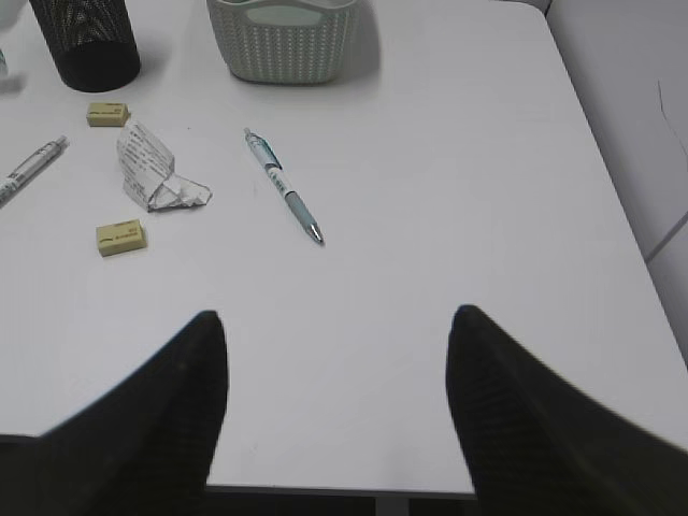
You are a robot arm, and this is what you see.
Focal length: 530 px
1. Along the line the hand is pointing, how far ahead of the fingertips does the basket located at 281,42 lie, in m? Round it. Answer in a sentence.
The basket located at 281,42 lies ahead of the gripper tips, along the gripper axis, by 0.43 m.
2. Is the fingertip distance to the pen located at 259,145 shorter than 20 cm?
no
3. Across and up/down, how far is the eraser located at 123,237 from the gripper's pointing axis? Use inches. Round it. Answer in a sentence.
The sideways and vertical offset from the gripper's axis to the eraser located at 123,237 is 6 in to the left and 4 in down.
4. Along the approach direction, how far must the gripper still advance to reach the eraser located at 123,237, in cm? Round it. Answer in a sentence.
Along where the gripper points, the separation between its tips and the eraser located at 123,237 is 27 cm.
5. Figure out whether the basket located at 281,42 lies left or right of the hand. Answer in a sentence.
To bring the tool in line with the basket located at 281,42, nudge it left.
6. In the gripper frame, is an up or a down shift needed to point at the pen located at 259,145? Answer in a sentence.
For pointing at the pen located at 259,145, the required vertical shift in the gripper frame is down.
